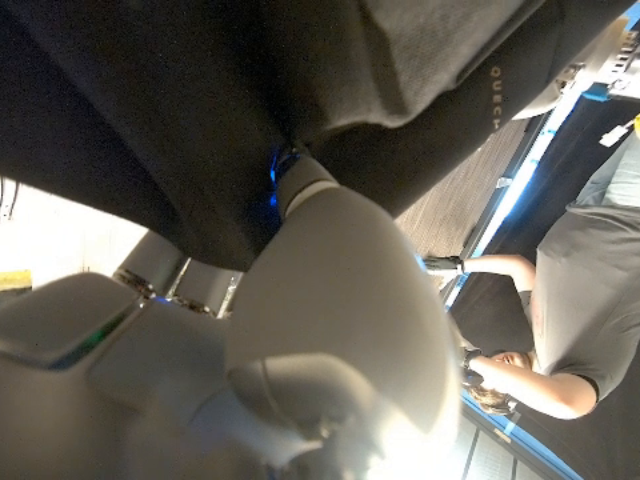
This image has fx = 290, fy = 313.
The camera depth at the person @ <580, 307> is 118.5 centimeters.
Measured in 3D, the distance from the spot at pixel <548, 426> to the person @ <580, 307> is 110.4 centimeters.
Seen from the camera, the spot at pixel <8, 270> lies at a depth of 41.5 centimeters.
When the spot at pixel <630, 160> and the spot at pixel <6, 210> are compared by camera distance, the farther is the spot at pixel <630, 160>.
The depth of the spot at pixel <518, 454> is 195.5 centimeters.
The z-distance from the camera to the spot at pixel <548, 426> is 187.8 centimeters.
In camera coordinates, the spot at pixel <19, 290> has a depth of 43.1 centimeters.
